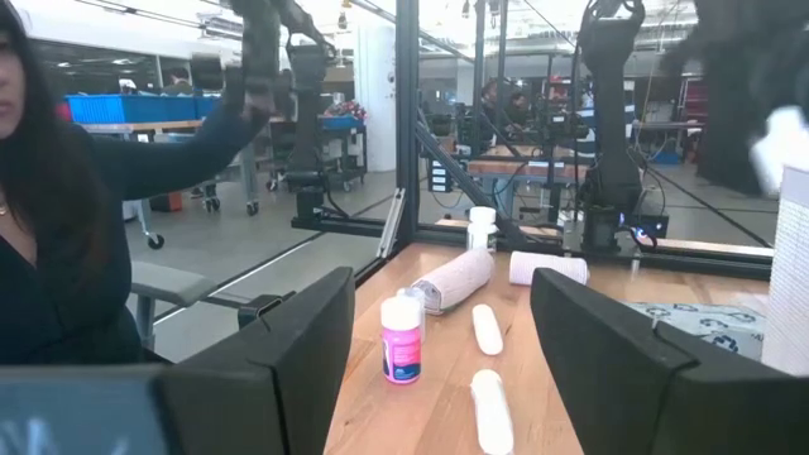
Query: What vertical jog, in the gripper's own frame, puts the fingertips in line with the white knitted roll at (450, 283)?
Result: 198 millimetres down
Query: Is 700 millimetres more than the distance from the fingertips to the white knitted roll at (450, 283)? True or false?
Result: true
